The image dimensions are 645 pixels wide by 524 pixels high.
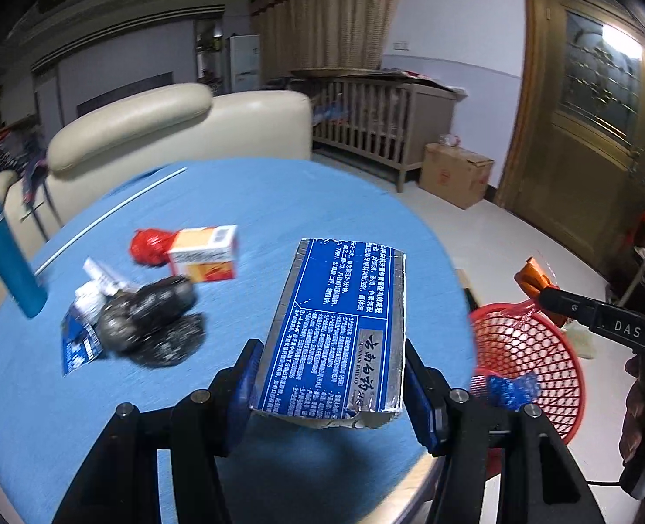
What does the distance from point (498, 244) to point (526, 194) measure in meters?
0.704

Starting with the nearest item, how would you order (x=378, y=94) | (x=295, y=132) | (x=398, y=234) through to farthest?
(x=398, y=234), (x=295, y=132), (x=378, y=94)

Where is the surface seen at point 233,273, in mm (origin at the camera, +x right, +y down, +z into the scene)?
(-108, 13, 314)

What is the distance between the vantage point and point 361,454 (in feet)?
0.561

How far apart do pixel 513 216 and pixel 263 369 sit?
2403 millimetres

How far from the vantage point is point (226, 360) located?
238 millimetres

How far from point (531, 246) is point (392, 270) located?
199.0 cm

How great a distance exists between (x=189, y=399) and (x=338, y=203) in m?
0.444

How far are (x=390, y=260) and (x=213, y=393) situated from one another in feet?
0.321

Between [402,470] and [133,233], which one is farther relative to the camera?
[133,233]

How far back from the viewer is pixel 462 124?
6.118 ft

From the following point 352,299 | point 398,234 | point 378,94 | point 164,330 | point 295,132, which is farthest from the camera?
point 378,94

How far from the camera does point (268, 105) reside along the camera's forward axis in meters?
0.785

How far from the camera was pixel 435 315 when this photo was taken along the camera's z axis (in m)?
0.280

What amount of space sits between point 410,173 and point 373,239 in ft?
6.578

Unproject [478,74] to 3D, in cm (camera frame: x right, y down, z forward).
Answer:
(126.1, -155.8, 151.2)

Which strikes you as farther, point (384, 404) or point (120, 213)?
point (120, 213)

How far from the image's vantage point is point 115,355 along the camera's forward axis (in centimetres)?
22.6

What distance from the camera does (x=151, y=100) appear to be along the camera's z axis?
552mm

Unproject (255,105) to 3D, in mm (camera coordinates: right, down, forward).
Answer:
(-223, -521, 763)

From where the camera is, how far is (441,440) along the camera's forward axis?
0.059 m

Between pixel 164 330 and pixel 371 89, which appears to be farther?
pixel 371 89

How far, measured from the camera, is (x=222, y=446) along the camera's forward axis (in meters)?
0.058
